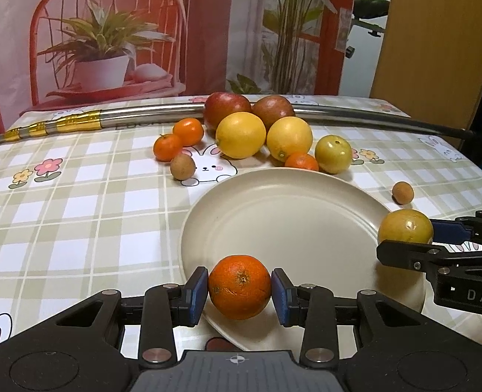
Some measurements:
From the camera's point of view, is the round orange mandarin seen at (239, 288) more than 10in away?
no

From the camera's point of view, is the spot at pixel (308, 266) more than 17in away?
no

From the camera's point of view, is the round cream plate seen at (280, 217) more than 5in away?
yes

